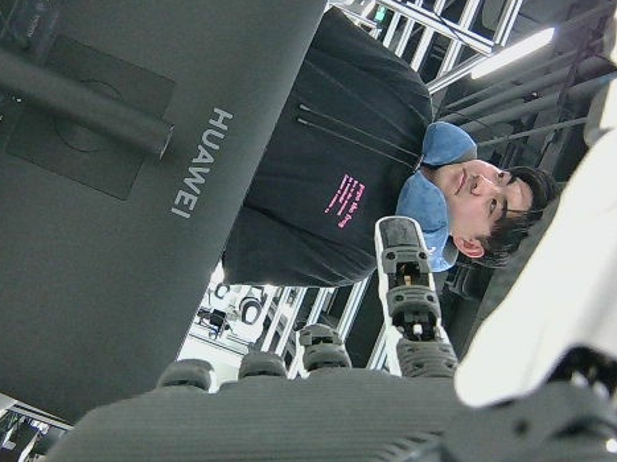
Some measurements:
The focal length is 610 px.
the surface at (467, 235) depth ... 49.7 in
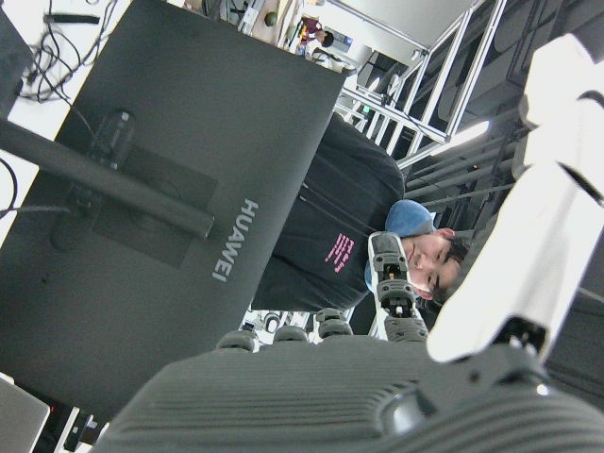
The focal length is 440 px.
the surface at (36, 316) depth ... 21.3 in
